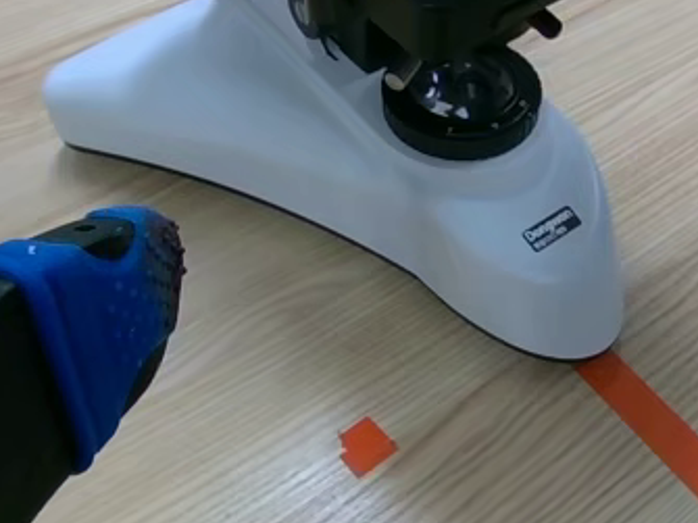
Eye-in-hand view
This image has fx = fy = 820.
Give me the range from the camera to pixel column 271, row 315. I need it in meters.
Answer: 0.365 m
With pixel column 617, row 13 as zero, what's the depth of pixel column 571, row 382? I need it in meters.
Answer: -0.150 m
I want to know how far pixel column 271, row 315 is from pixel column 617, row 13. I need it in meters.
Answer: 0.288 m
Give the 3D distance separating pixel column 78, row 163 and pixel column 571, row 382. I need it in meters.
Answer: 0.266 m
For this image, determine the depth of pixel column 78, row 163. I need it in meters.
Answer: 0.429 m
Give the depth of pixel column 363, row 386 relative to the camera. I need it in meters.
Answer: 0.339 m
